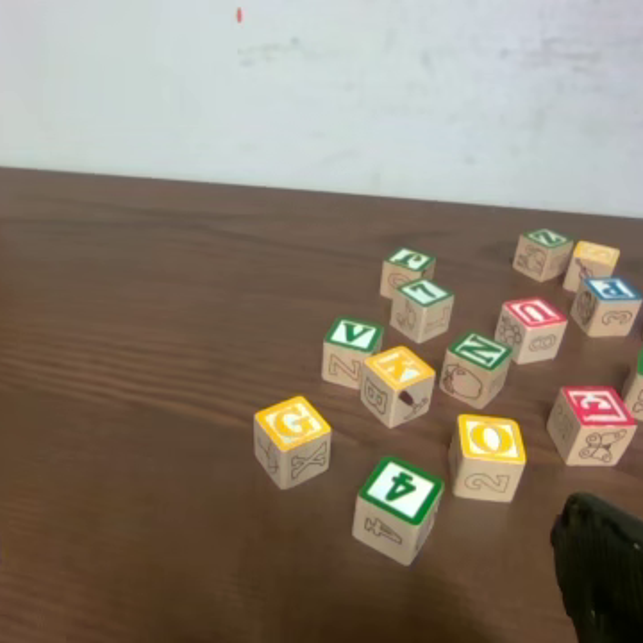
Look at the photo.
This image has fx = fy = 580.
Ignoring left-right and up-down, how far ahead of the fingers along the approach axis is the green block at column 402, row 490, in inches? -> 5.1 inches.
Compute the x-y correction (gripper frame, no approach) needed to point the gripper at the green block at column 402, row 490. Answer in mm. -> Move 60 millimetres right and 110 millimetres down.
